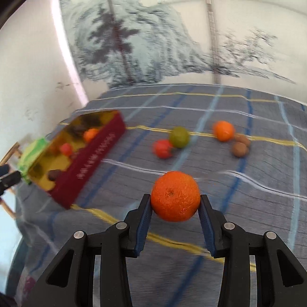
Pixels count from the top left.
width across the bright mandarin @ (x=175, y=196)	3.9 centimeters.
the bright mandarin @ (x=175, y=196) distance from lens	10.3 centimeters.
